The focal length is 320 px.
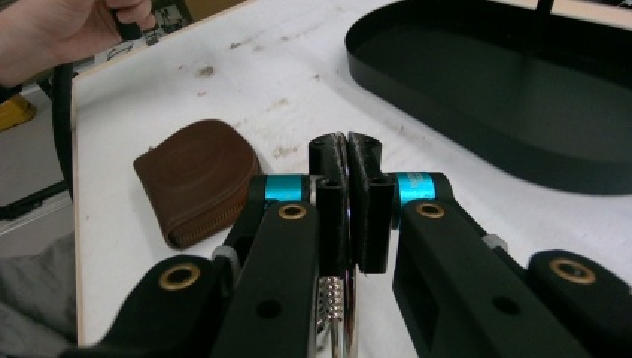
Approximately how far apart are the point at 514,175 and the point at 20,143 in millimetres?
2490

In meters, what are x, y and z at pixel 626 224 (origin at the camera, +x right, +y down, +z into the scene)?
(0.173, 0.025, 0.178)

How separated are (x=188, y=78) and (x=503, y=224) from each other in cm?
38.3

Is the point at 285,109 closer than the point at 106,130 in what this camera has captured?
Yes

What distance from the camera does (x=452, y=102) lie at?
0.900 feet

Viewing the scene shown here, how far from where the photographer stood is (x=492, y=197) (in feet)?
0.678

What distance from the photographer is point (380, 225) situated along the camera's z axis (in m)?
0.089

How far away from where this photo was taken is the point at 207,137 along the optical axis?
0.876 ft

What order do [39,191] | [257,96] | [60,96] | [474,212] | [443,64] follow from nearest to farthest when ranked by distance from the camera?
[474,212] → [443,64] → [257,96] → [60,96] → [39,191]

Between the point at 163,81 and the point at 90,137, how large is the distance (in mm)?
114

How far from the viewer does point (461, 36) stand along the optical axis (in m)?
0.340

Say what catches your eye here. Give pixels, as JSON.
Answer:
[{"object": "large metal key ring", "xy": [352, 315]}]

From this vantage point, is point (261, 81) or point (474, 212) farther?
point (261, 81)

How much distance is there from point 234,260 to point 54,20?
0.371 m

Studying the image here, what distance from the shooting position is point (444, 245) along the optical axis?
65mm

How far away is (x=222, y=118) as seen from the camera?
0.332m

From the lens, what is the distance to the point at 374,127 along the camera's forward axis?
10.81 inches

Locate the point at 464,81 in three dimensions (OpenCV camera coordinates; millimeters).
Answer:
(134, -88, 289)
